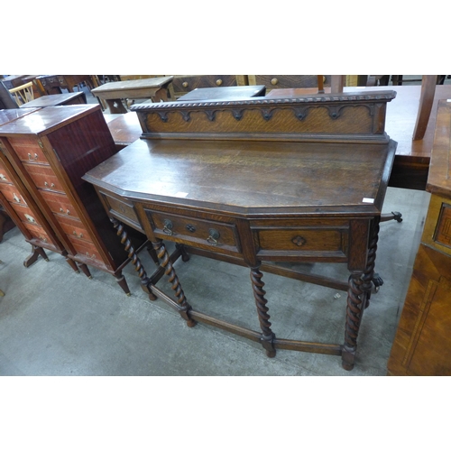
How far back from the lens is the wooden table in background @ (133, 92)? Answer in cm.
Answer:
356.8cm
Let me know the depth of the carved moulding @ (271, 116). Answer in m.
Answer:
1.811m
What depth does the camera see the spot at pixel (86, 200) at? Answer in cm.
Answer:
218.7cm
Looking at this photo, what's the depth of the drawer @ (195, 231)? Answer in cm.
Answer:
169.6cm
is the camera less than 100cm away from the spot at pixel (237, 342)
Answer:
No
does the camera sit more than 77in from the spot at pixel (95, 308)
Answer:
Yes
